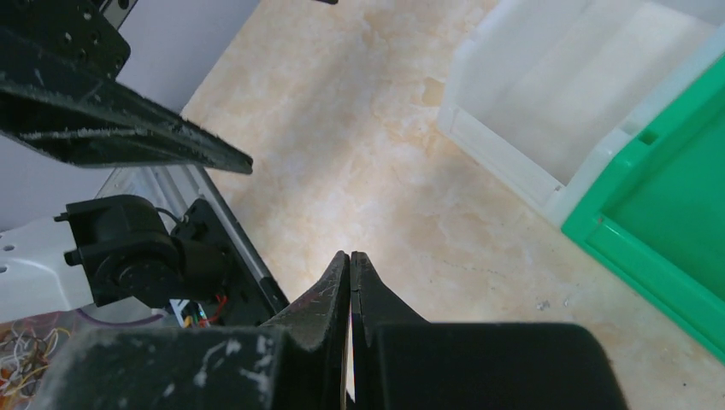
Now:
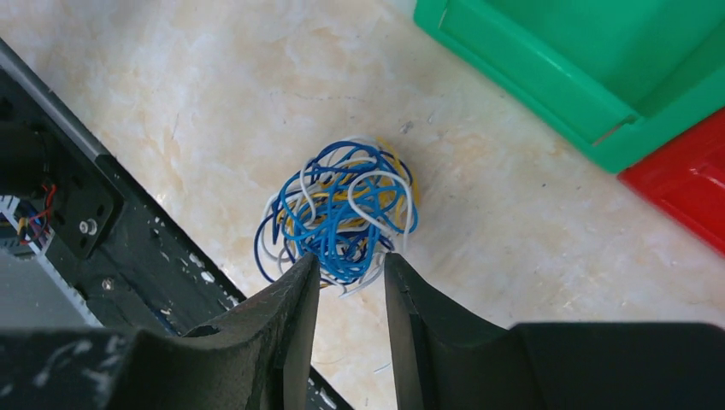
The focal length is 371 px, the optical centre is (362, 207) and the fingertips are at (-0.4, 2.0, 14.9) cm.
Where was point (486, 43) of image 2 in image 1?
[629, 261]
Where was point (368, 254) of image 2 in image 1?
out of view
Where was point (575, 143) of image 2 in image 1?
[714, 352]
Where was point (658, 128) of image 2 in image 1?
out of view
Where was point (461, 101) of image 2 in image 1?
[596, 292]
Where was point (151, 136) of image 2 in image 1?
[311, 270]
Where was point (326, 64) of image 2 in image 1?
[472, 241]
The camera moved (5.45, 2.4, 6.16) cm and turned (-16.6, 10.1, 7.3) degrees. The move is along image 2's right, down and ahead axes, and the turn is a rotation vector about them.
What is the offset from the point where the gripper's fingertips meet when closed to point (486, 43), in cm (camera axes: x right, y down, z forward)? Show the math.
In image 1: (629, 261)
Lens distortion: small
Without the rotation = (629, 261) rotated by (16.6, -10.1, -7.3) degrees = (540, 125)
Shift in y = 125 − 43 = 82 px
Pixels from centre = 125 − 207 = -82 px
Depth = (focal length × move down − pixels from centre × move ahead) ÷ shift = (371 × 2.4 − (-82) × 6.16) ÷ 82 = (890.4 − (-505.12)) ÷ 82 = 1395.52 ÷ 82 = 17.0 cm
Right of the camera = (x − centre x) × depth ÷ focal length = (486 − 362) × 17.0 ÷ 371 = 5.7 cm
Down from the camera = (y − centre y) × depth ÷ focal length = (43 − 207) × 17.0 ÷ 371 = -7.5 cm
From the fingertips = (right, down, depth) − fingertips = (5.7, -7.5, 17.0) − (-0.4, 2.0, 14.9) = (6.1, -9.5, 2.1) cm
Between the fingers? no
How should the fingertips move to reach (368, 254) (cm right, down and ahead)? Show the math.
In image 1: out of view, so can't triangulate
Depth ≈ 17.1 cm
Right of the camera = (x − centre x) × depth ÷ focal length = (368 − 362) × 17.1 ÷ 371 = 0.3 cm
Down from the camera = (y − centre y) × depth ÷ focal length = (254 − 207) × 17.1 ÷ 371 = 2.2 cm
From the fingertips = (right, down, depth) − fingertips = (0.3, 2.2, 17.1) − (-0.4, 2.0, 14.9) = (0.7, 0.2, 2.2) cm
Between the fingers? maybe
